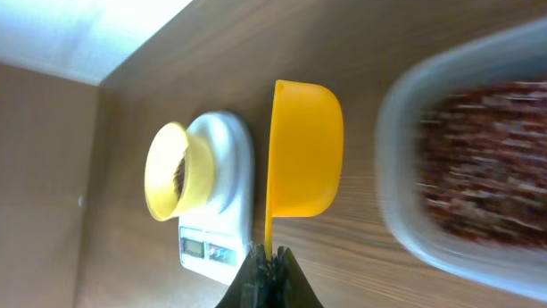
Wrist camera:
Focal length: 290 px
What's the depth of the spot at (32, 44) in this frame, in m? 0.782 m
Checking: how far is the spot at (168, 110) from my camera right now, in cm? 58.9 cm
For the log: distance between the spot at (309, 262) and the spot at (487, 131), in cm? 19.8 cm
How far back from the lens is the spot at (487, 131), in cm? 15.9 cm
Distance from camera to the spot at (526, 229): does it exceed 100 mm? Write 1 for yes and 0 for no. 1
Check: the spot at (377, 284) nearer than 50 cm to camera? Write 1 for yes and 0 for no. 1
